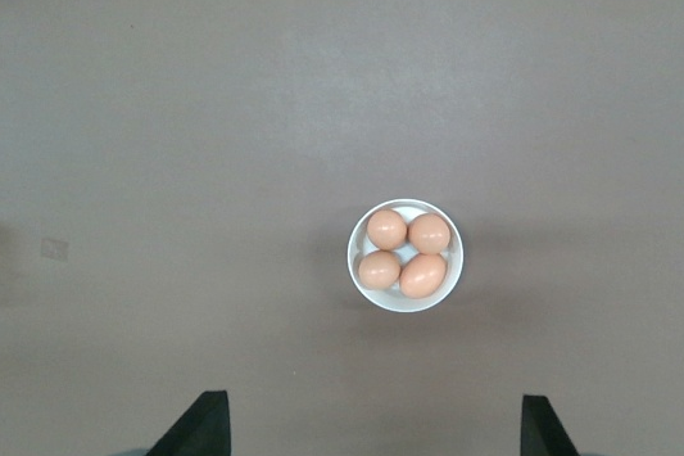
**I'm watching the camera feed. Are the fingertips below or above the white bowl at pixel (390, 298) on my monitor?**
Below.

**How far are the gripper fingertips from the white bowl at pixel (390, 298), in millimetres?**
361 millimetres.

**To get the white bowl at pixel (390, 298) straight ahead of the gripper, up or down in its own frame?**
Down.

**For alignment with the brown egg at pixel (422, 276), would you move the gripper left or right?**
Right.

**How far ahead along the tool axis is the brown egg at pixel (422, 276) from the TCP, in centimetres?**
34.5 centimetres.

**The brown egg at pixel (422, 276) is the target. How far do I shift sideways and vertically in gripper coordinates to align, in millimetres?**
Right 25 millimetres / down 34 millimetres.

